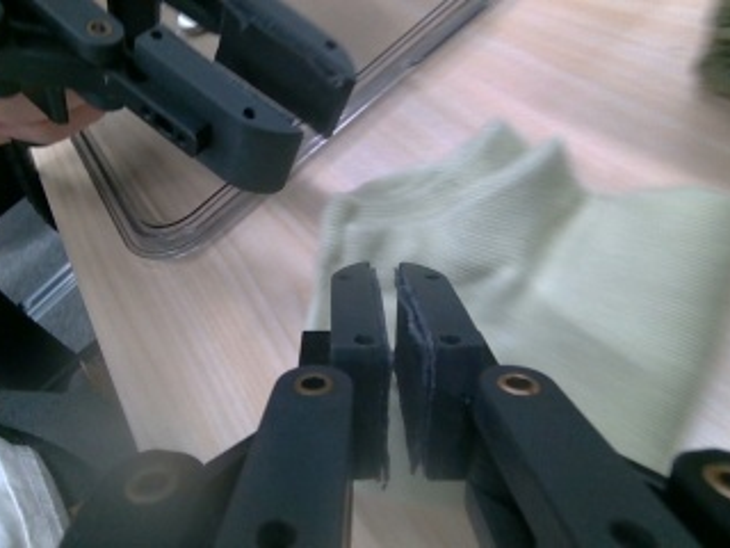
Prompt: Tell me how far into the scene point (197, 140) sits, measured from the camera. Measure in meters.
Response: around 0.107 meters

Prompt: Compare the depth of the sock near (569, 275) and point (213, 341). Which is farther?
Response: point (213, 341)

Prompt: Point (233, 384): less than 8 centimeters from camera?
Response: no

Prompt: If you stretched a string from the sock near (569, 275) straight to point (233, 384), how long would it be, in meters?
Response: around 0.103 meters

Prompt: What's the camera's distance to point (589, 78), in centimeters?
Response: around 16.6 centimeters

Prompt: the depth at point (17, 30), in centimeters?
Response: around 9.7 centimeters

